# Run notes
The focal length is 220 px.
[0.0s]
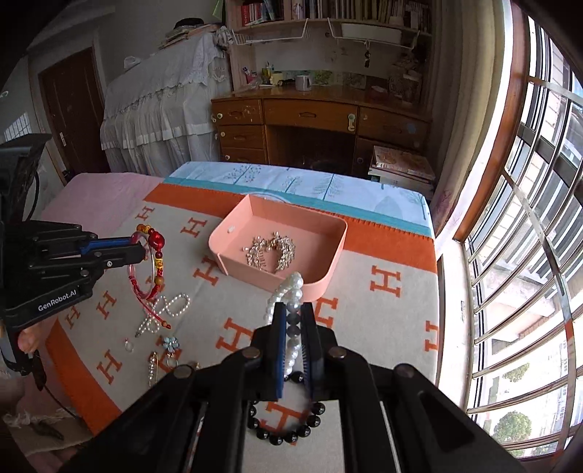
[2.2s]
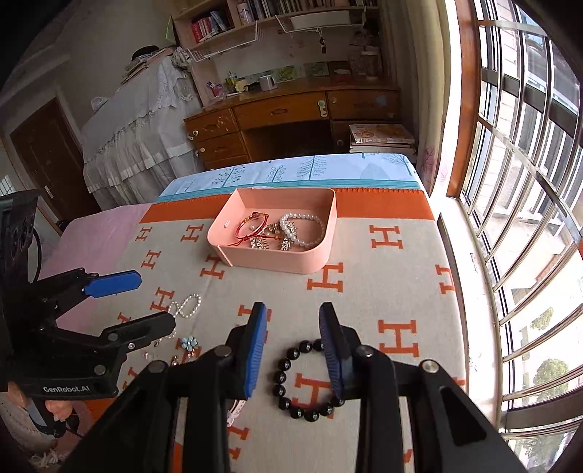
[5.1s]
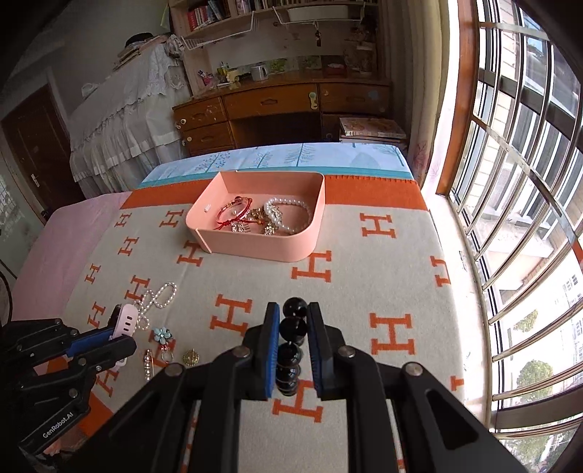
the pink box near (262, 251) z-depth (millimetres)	265
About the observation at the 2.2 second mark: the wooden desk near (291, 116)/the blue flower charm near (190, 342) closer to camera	blue flower charm
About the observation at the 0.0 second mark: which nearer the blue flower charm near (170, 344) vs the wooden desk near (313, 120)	blue flower charm
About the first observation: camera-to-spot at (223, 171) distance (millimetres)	532
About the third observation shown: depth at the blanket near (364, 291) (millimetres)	233
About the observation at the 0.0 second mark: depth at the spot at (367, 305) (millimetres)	279
